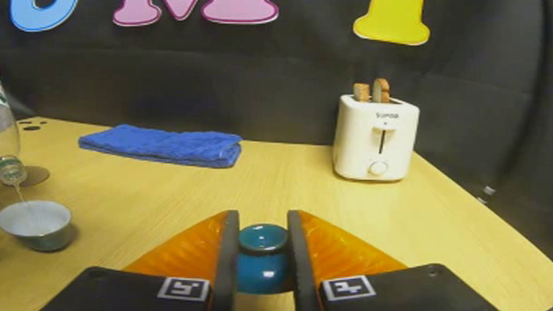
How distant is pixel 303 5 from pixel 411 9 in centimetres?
24.2

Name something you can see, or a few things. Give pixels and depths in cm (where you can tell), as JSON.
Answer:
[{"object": "blue towel", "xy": [163, 145], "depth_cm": 52.2}, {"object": "open cup", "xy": [36, 224]}, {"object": "white toaster", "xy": [377, 137], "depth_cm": 41.3}, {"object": "blue teacup lid", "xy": [262, 255], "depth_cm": 12.2}]

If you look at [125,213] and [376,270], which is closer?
[376,270]

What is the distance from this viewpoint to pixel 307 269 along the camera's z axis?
94 mm

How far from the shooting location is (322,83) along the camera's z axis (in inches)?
22.44

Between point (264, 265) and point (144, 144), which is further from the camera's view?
point (144, 144)

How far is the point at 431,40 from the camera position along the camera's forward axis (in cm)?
49.1

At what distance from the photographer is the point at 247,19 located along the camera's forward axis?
49.7cm

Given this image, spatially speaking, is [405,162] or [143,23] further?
[143,23]

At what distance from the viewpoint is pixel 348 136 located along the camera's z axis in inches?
17.14

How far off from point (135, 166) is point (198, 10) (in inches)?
14.96

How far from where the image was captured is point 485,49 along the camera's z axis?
479 mm

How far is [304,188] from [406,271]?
1.131 feet

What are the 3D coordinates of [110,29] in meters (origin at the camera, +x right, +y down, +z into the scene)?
(-0.397, -0.328, 0.501)

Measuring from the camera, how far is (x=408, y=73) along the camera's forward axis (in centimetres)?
54.0

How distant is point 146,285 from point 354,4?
593 millimetres

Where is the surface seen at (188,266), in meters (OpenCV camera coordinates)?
(-0.031, 0.048, 0.091)

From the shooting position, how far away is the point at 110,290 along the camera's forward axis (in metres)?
0.060
